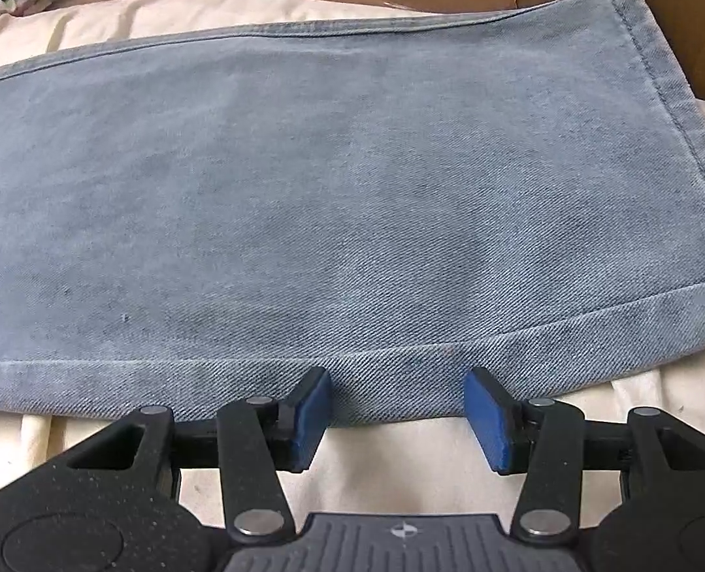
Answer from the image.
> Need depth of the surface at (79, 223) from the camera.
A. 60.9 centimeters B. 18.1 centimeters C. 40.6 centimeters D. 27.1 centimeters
B
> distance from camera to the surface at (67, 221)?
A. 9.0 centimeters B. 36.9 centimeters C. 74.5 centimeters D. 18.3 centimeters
D
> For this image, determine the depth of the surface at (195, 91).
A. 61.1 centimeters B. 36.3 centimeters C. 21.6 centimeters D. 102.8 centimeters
C
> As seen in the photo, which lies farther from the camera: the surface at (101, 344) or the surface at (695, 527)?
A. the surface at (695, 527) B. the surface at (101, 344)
B
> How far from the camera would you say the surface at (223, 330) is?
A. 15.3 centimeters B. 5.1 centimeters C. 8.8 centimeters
A
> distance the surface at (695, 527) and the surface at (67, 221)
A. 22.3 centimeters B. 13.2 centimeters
A
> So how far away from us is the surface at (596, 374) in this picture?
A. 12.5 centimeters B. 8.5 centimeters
A
